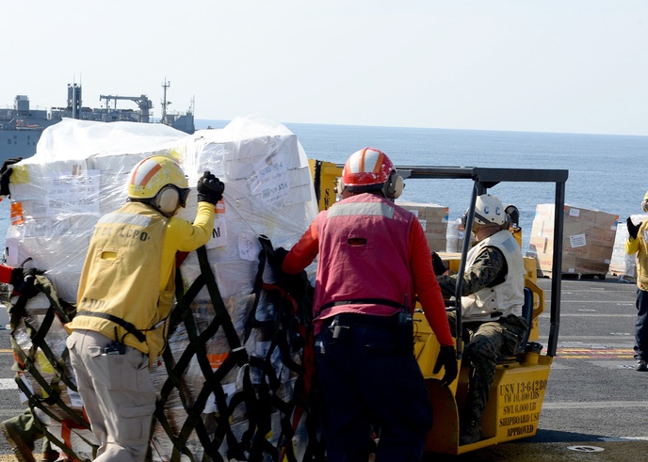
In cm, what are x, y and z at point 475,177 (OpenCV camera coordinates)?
(100, -35, 682)

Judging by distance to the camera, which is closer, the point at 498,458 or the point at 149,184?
the point at 149,184

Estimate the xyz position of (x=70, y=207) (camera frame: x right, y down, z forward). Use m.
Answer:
(-1.42, -0.13, 5.69)

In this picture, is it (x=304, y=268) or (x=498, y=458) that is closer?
(x=304, y=268)

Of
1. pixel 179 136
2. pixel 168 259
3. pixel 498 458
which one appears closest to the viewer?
pixel 168 259

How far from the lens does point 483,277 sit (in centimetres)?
688

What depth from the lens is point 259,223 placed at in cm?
568

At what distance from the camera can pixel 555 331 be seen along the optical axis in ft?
24.9

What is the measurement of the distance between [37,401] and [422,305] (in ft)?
7.43

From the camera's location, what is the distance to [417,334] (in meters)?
6.65

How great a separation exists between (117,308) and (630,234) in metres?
8.21

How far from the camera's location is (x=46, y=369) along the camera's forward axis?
5.67 metres

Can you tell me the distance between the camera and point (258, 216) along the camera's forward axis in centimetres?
567

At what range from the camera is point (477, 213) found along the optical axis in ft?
23.2

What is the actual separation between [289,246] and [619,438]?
3.89 m

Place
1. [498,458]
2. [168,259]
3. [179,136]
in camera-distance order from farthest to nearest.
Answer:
[498,458] → [179,136] → [168,259]

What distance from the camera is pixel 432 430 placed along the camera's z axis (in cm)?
678

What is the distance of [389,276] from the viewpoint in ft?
17.2

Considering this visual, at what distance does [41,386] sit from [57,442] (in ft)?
1.30

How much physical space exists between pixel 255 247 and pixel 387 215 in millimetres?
779

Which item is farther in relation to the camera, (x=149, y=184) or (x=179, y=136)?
(x=179, y=136)

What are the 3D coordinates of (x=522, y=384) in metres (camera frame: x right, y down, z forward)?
(1.40, 1.09, 7.24)

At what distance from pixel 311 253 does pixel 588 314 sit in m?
13.0
